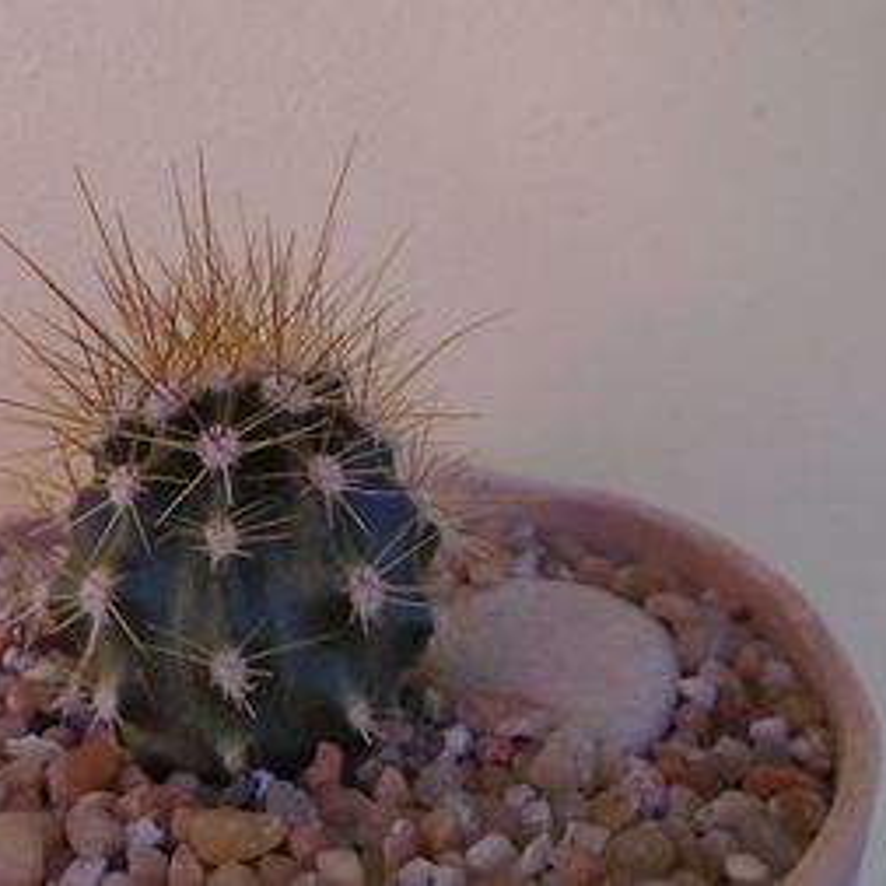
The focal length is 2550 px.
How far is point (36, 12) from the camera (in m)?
0.338
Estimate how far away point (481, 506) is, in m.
0.316
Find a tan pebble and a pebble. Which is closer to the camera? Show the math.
Tan pebble: at (232, 835), depth ≈ 26.6 cm
Pebble: at (562, 656), depth ≈ 29.5 cm
Depths: 26.6 < 29.5
Answer: tan pebble
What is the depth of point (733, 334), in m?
0.353
